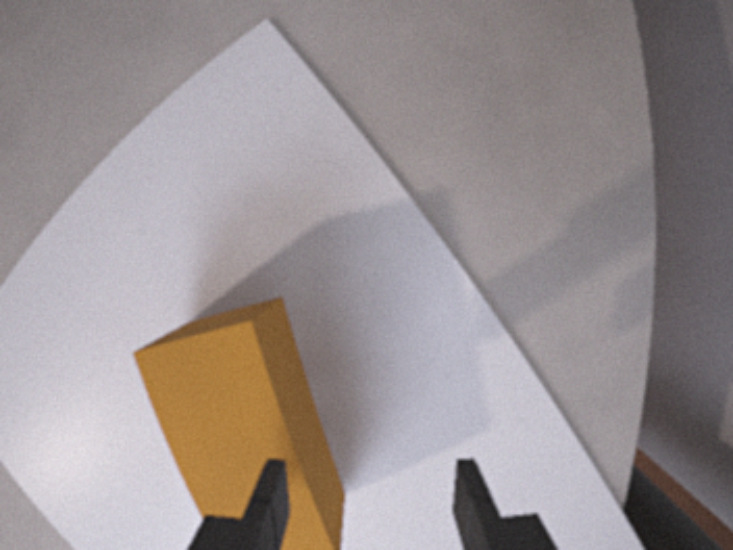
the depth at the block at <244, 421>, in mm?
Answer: 158 millimeters.
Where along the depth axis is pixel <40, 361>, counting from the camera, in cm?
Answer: 21.8 centimeters.
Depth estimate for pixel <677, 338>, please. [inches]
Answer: 21.5 inches.
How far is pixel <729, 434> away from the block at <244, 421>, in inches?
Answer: 23.2 inches.
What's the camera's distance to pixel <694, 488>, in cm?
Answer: 46.4 centimeters.
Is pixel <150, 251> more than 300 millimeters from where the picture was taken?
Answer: No.
